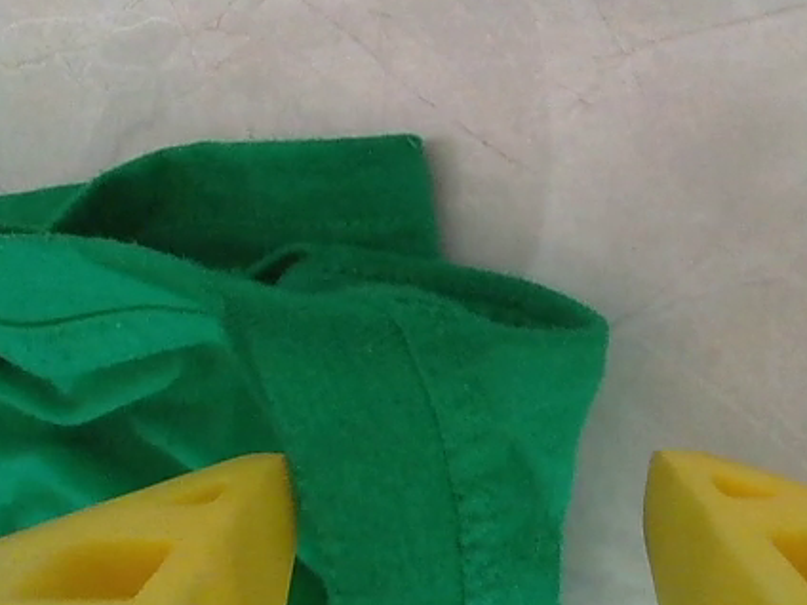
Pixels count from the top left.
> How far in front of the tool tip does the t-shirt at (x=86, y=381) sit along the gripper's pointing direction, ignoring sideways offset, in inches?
1.3 in from the fingertips.
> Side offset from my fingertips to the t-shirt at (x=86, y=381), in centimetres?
Estimate: 6.5 cm to the left.
